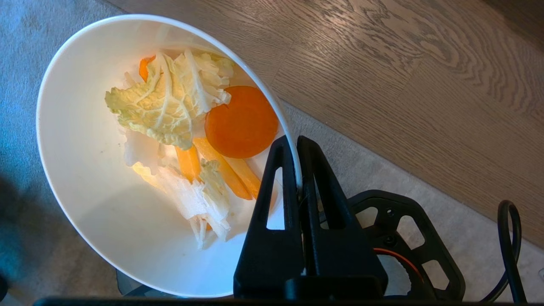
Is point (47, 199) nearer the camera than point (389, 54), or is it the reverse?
point (389, 54)
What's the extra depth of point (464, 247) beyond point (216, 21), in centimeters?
around 13.8 cm
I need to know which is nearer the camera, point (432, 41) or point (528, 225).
point (432, 41)
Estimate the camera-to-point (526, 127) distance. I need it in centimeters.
around 72.0 cm
